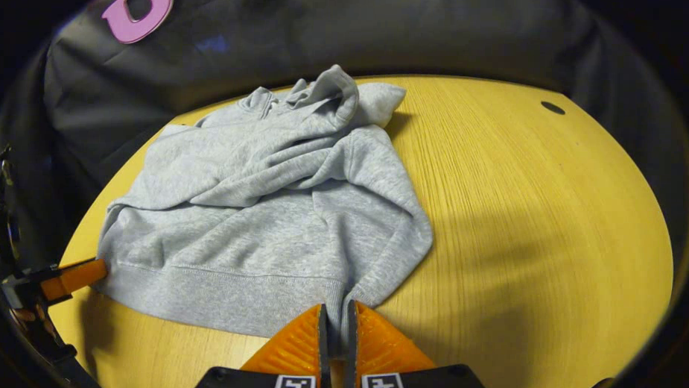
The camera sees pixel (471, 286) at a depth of 14.0 cm.
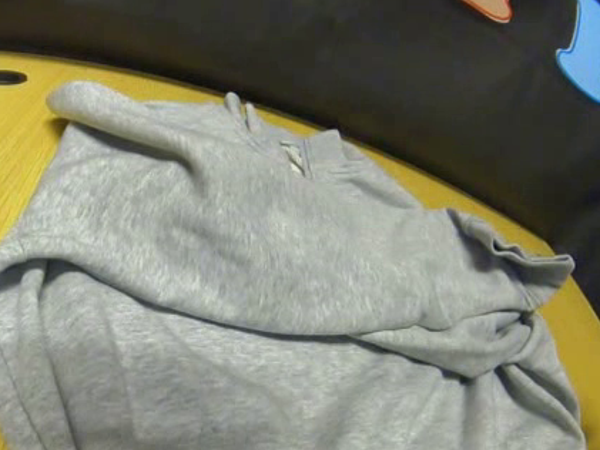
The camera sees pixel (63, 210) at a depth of 19.9 cm.
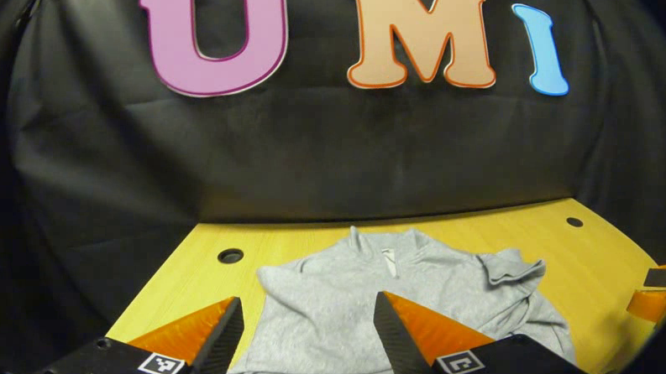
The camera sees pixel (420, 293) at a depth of 34.3 cm.
